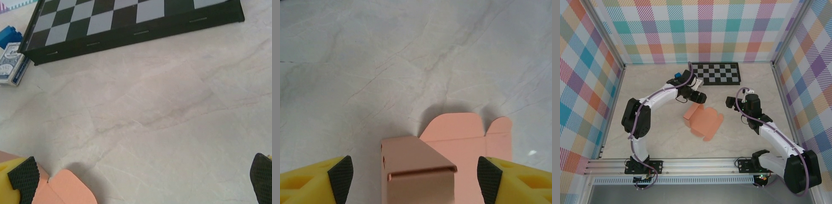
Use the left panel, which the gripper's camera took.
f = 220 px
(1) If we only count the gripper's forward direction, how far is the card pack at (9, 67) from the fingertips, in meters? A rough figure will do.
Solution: The card pack at (9, 67): 0.30 meters.
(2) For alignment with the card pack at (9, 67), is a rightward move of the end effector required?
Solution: no
